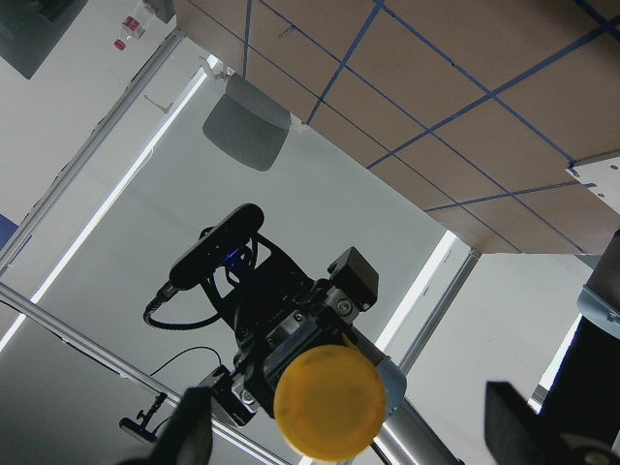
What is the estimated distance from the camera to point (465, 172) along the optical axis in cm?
105.8

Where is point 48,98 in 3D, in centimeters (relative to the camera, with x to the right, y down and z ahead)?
(-144.9, -74.0, 247.3)

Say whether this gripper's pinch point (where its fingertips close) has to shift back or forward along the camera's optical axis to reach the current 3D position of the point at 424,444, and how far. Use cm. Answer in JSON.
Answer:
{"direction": "forward", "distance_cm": 40.8}

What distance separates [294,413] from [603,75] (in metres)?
0.63

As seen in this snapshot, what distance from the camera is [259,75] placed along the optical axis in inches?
50.97

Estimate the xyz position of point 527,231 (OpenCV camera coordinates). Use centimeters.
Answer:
(54.5, -0.4, 113.9)

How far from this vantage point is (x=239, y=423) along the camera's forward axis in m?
0.27

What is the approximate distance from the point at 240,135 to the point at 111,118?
98.7cm

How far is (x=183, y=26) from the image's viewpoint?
1.31m

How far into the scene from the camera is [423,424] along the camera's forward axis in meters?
0.58

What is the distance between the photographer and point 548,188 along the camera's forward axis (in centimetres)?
90.4

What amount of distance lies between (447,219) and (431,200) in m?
0.11

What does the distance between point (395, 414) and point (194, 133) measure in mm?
2171

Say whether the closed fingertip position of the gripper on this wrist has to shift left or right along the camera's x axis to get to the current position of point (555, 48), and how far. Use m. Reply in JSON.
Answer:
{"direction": "right", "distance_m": 0.310}

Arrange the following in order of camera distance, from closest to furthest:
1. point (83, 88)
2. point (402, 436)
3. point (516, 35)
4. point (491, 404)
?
1. point (491, 404)
2. point (402, 436)
3. point (516, 35)
4. point (83, 88)

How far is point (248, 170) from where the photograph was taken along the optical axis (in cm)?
250.2

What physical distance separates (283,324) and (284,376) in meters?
0.10

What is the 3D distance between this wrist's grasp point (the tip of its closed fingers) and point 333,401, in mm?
8

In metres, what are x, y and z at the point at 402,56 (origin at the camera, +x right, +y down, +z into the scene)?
(0.162, -0.316, 0.810)

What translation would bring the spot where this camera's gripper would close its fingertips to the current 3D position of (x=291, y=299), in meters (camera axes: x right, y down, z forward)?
(-0.026, -0.012, 0.146)

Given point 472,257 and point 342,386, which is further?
point 472,257

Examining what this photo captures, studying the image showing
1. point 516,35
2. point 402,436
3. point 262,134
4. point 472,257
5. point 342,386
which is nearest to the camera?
point 342,386

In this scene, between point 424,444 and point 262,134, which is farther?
point 262,134

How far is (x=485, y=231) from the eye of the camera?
1.31 meters

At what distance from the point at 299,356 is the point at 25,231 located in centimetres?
143.3

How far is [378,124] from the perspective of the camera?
1.11 m
